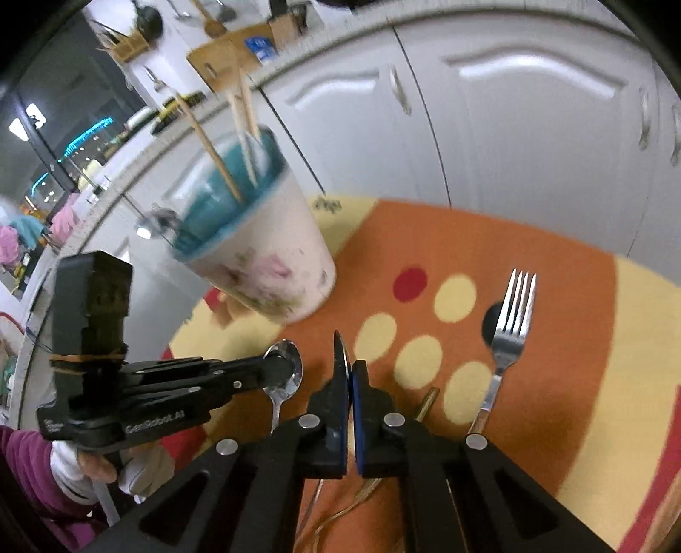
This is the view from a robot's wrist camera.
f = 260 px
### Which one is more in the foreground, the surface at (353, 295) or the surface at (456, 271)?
surface at (456, 271)

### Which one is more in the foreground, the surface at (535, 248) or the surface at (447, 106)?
surface at (535, 248)

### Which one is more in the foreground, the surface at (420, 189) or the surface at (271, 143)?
surface at (271, 143)

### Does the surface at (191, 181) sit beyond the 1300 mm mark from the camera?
no

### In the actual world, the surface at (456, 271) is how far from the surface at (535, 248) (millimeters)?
75

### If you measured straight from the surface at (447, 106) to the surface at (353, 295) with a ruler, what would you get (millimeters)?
411

